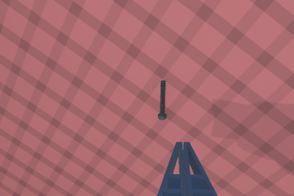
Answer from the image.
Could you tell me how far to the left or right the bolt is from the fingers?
Left by 12 mm.

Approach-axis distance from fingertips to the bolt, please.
63 mm.

